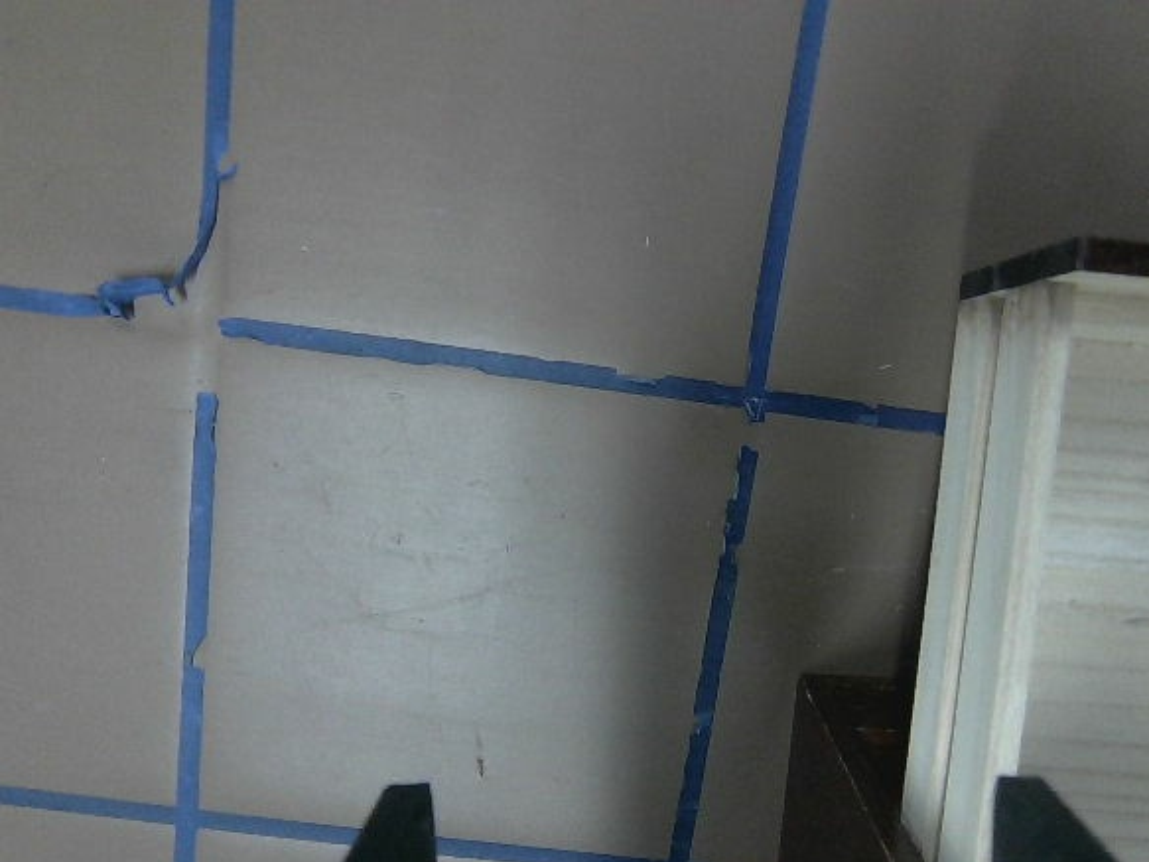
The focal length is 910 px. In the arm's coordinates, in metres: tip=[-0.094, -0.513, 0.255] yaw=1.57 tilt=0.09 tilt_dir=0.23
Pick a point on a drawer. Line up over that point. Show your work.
Drawer: pixel (1104, 590)
Where the gripper would land: (651, 490)
Error right in the picture ≈ 0.149 m
Error up in the picture ≈ -0.012 m
Picture right, in the arm's axes = (cos(yaw), sin(yaw)) = (cos(1.57), sin(1.57)) = (0.001, 1.000)
Picture up, in the arm's axes = (-sin(yaw), cos(yaw)) = (-1.000, 0.001)
Move = error right × picture right + error up × picture up = 0.149 × (0.001, 1.000) + (-0.012) × (-1.000, 0.001) = (0.012, 0.149) m
Goal = tip + move = (-0.094, -0.513) + (0.012, 0.149) = (-0.082, -0.364) m
Length of the move = √(0.012² + 0.149²) = 0.149 m
Lined up before moving (within 0.02 m)? 0.149 ≥ 0.02, so no
